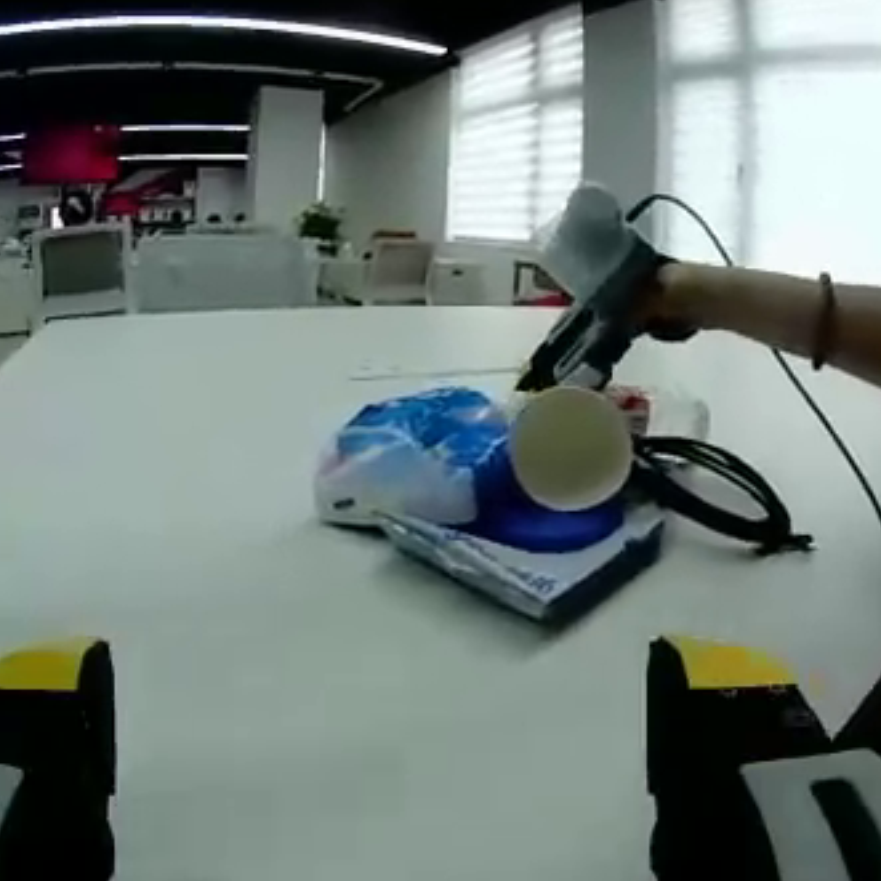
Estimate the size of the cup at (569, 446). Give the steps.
Real size ≈ 7.1 cm
Edges: (569, 387), (569, 509)
Apparent size = 509 − 387 = 122 px
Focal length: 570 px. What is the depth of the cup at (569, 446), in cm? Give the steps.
Distance from the camera = focal length × real size ÷ apparent size = 570 × 7.1 ÷ 122 = 33.2 cm
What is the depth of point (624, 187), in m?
2.991
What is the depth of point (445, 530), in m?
0.274
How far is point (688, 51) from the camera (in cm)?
236.4
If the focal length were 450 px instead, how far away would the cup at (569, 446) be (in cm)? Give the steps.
Distance from the camera = focal length × real size ÷ apparent size = 450 × 7.1 ÷ 122 = 26.2 cm
